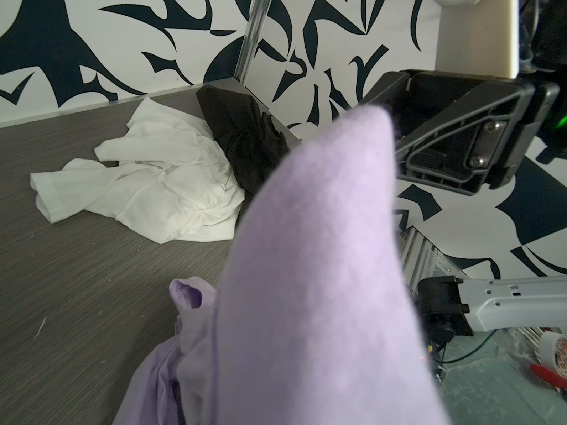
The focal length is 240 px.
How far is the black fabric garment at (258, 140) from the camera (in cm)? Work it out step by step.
Physical size ≈ 13.1 cm
Opposite edges: (224, 152), (282, 133)
Apparent size = sqrt((282 - 224)^2 + (152 - 133)^2) = 61 px
Distance from the camera = focal length * physical size / apparent size = 240 * 13.1 / 61 = 51.5 cm
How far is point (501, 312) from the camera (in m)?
0.35
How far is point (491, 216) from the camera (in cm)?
58.6
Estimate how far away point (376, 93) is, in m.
0.18
